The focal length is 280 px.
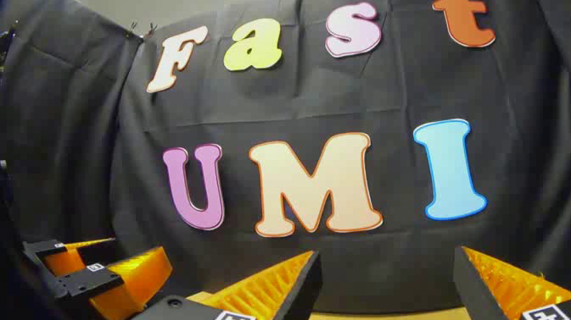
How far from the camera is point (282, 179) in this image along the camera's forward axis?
81.1 centimetres

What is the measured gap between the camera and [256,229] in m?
0.822

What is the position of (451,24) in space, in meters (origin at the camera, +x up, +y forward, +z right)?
(0.532, 0.690, 0.531)

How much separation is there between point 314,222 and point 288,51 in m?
0.650

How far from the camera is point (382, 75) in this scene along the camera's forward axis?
30.19 inches

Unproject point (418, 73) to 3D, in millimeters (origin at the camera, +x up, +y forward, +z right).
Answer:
(307, 723, 397)

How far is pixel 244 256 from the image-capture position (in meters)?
0.837

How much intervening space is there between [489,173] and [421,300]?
1.568ft

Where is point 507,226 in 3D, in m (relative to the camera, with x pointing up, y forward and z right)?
(-0.240, 0.556, 0.594)

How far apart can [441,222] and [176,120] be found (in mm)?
993

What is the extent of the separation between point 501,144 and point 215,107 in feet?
3.095

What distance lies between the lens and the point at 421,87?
714 mm

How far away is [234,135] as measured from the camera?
2.933 feet

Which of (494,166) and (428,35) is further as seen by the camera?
(428,35)

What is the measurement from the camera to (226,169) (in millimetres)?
881

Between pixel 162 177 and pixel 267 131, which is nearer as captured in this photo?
pixel 267 131

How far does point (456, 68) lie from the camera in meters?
0.674

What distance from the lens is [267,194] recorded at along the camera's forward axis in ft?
2.686

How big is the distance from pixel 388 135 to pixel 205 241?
728mm

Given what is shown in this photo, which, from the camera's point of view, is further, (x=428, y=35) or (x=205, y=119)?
(x=205, y=119)

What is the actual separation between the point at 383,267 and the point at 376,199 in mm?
226
